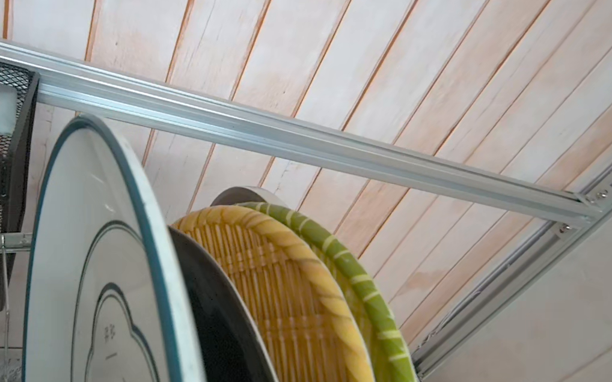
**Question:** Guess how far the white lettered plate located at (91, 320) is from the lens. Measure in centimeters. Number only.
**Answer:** 13.9

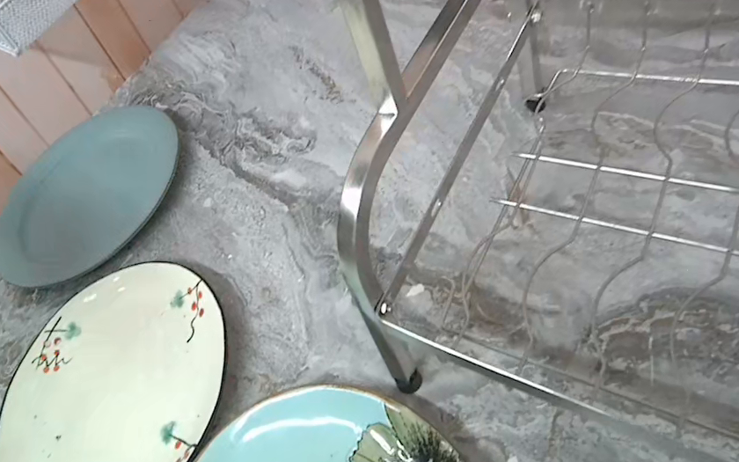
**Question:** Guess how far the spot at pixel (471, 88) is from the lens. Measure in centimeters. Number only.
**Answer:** 52.2

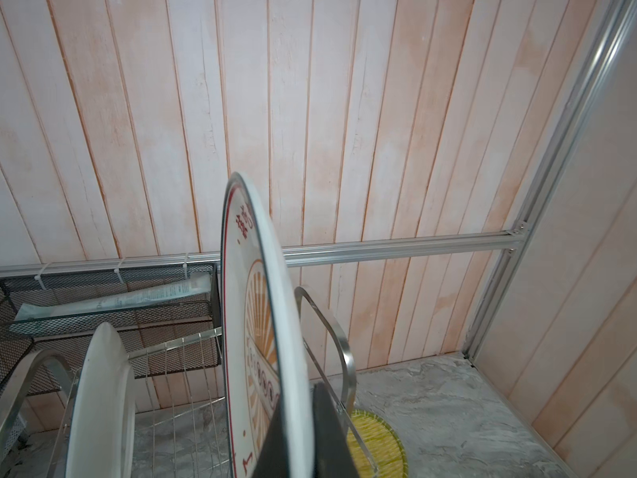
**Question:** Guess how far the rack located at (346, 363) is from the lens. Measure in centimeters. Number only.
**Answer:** 30.4

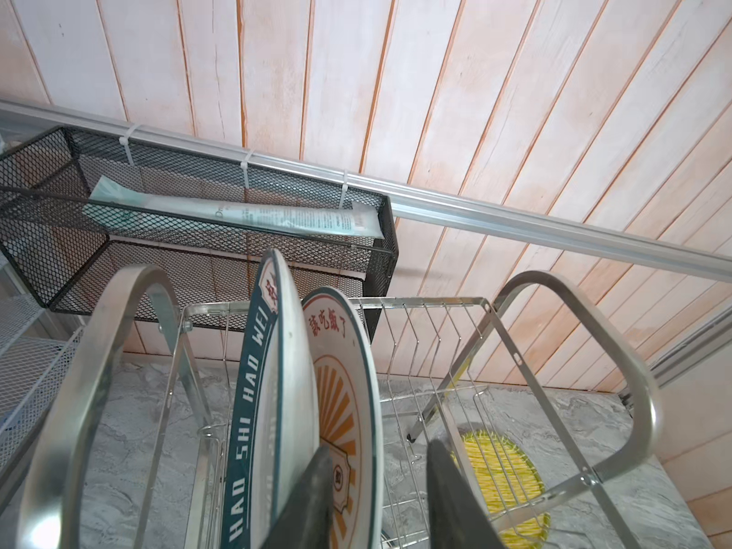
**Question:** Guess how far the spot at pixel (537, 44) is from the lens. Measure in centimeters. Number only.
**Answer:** 31.8

